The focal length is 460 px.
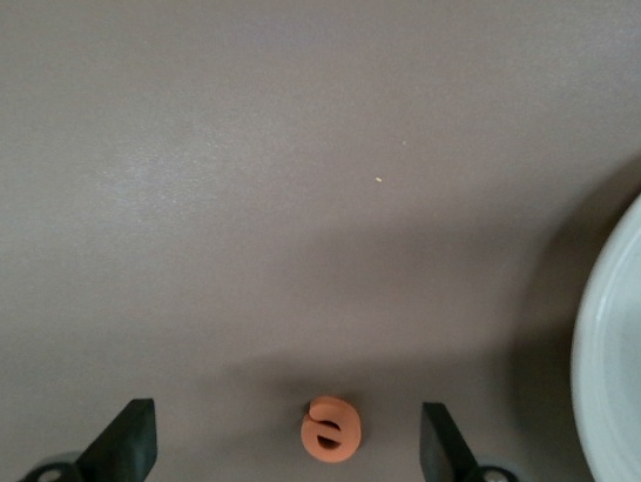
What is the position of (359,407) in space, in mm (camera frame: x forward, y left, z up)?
(196, -17, -72)

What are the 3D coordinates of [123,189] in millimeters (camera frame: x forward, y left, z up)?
(198, 86, 22)

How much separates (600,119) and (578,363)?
0.312 feet

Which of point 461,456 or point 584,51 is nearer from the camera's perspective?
point 461,456

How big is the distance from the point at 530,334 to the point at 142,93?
19.2 cm

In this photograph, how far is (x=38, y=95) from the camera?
0.20 meters

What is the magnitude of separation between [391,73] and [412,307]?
0.10 metres

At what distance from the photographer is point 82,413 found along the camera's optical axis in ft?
0.68

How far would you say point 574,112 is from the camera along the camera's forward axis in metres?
0.18

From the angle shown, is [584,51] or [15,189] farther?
[15,189]

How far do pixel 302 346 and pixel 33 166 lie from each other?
14.3cm

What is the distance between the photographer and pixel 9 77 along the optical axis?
19.9 cm

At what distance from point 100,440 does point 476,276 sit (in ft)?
0.48

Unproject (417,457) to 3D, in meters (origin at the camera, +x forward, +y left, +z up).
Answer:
(0.195, -0.042, -0.094)

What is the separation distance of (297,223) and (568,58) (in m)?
0.13

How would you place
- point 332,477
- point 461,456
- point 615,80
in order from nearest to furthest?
point 461,456 < point 615,80 < point 332,477

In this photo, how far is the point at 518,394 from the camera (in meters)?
0.19

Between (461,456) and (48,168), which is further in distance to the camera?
(48,168)

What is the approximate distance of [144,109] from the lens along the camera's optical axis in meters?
0.19

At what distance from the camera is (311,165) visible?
190 mm

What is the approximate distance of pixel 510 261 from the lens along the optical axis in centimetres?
18.5

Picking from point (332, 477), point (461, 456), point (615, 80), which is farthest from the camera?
point (332, 477)

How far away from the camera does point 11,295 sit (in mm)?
207
